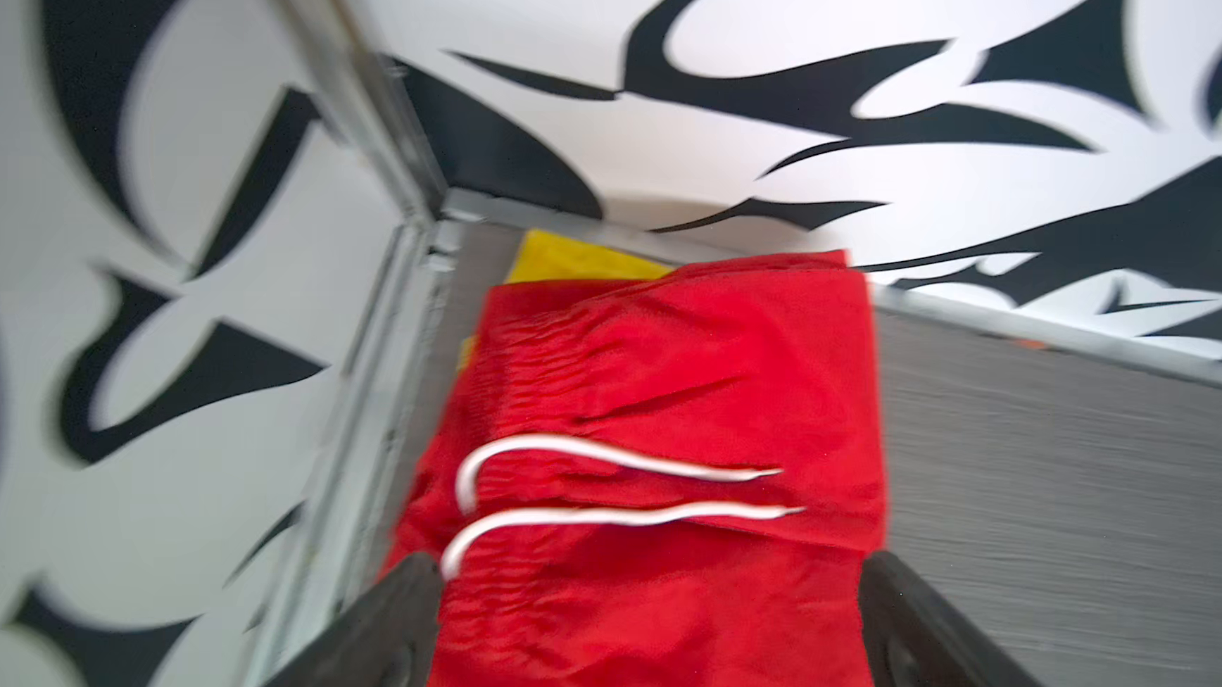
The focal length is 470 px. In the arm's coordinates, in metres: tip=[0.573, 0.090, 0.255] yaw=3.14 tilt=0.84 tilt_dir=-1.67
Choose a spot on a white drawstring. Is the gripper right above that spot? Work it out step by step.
White drawstring: at (614, 517)
Going straight down, the gripper lands at: (598, 539)
Gap right in the image ≈ 0.007 m
Gap up in the image ≈ 0.010 m
Image right, in the arm's axes = (cos(yaw), sin(yaw)) = (cos(3.14), sin(3.14)) = (-1.000, 0.002)
Image up, in the arm's axes = (-sin(yaw), cos(yaw)) = (-0.002, -1.000)
Move = gap right × image right + gap up × image up = 0.007 × (-1.000, 0.002) + 0.010 × (-0.002, -1.000) = (-0.007, -0.010) m
Goal = tip + move = (0.573, 0.090) + (-0.007, -0.010) = (0.566, 0.080) m
Length of the move = √((-0.007)² + (-0.010)²) = 0.012 m
Lined up (within 0.02 m)? 0.012 < 0.02, so yes
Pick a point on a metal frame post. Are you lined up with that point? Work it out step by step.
Metal frame post: at (360, 91)
Going straight down, the gripper lands at: (598, 539)
Gap right in the image ≈ -0.145 m
Gap up in the image ≈ 0.227 m
Image right, in the arm's axes = (cos(yaw), sin(yaw)) = (cos(3.14), sin(3.14)) = (-1.000, 0.002)
Image up, in the arm's axes = (-sin(yaw), cos(yaw)) = (-0.002, -1.000)
Move = gap right × image right + gap up × image up = -0.145 × (-1.000, 0.002) + 0.227 × (-0.002, -1.000) = (0.145, -0.227) m
Goal = tip + move = (0.573, 0.090) + (0.145, -0.227) = (0.718, -0.137) m
Length of the move = √(0.145² + (-0.227)²) = 0.269 m
Lined up (within 0.02 m)? 0.269 ≥ 0.02, so no
